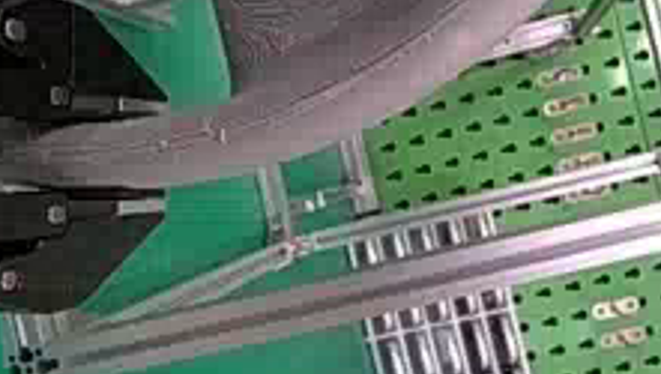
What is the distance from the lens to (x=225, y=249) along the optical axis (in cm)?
59.6

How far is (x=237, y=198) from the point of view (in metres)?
0.648

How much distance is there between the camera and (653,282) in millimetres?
1026

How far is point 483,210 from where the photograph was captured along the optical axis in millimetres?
922

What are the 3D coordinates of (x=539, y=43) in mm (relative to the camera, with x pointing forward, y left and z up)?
(1018, -344, 237)

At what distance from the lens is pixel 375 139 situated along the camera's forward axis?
1.113m

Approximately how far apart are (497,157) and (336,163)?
272 millimetres

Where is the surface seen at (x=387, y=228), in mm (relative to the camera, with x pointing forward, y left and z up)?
(935, -84, -60)

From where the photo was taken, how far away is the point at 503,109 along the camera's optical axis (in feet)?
3.475

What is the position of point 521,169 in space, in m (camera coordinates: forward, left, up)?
(1.059, -0.324, 0.030)

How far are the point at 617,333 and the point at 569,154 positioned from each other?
31.6 cm

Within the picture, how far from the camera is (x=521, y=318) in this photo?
3.537ft

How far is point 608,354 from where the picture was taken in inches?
41.40

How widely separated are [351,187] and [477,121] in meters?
0.240

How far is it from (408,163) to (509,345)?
348 mm

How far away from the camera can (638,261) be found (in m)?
1.029
